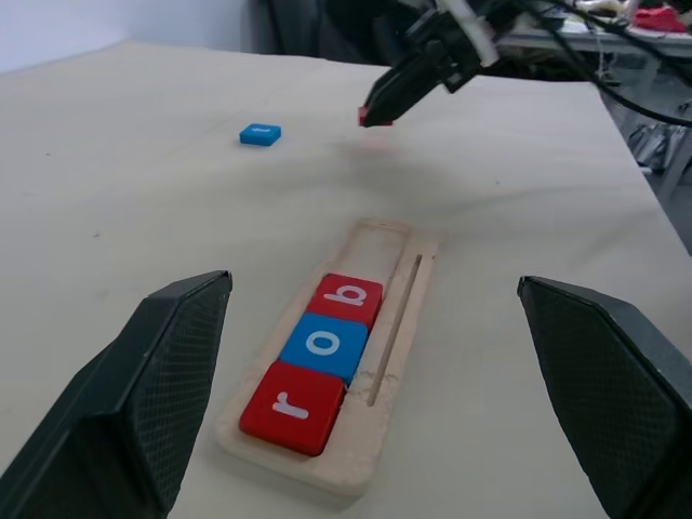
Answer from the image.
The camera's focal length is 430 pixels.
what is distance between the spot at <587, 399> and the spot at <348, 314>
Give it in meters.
That's roughly 0.135 meters.
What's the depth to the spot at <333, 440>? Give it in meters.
About 0.159 meters.
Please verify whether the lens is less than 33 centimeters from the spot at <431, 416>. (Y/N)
Y
